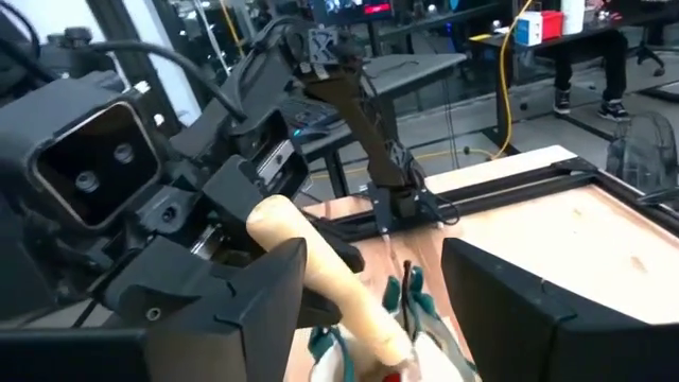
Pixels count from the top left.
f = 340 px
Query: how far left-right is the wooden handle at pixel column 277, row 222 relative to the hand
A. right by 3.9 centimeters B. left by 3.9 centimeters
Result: B. left by 3.9 centimeters
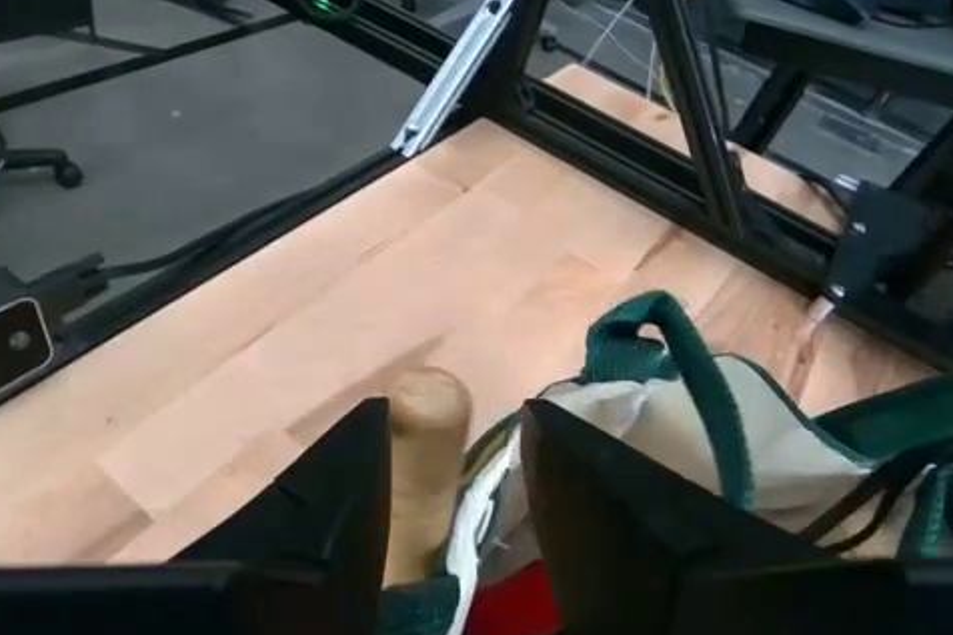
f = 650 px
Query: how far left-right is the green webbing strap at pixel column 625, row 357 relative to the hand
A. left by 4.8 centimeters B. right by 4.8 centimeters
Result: B. right by 4.8 centimeters
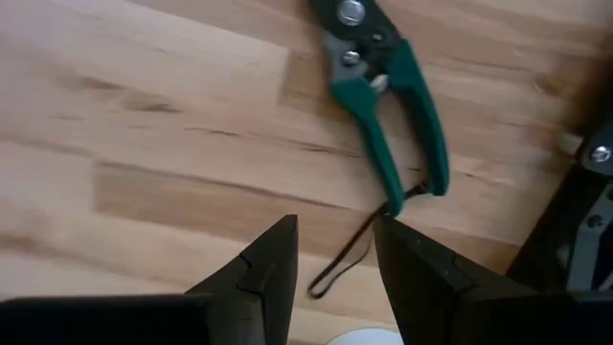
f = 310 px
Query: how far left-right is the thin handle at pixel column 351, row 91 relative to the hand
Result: Right by 1.1 centimeters
